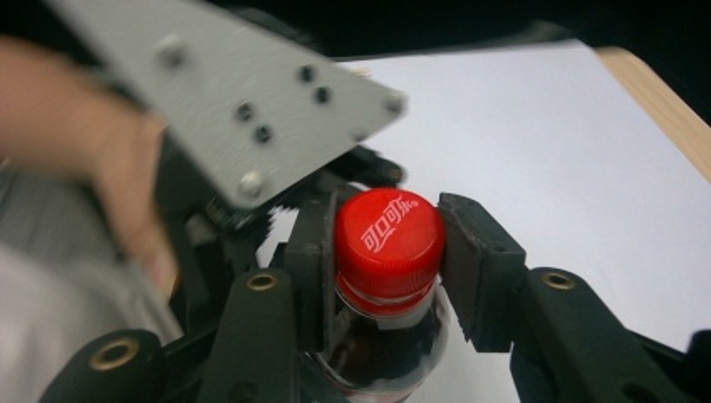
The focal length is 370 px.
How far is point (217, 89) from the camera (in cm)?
8.9
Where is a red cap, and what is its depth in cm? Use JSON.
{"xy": [388, 237], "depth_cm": 9.1}
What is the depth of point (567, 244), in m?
0.352
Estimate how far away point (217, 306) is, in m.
0.136
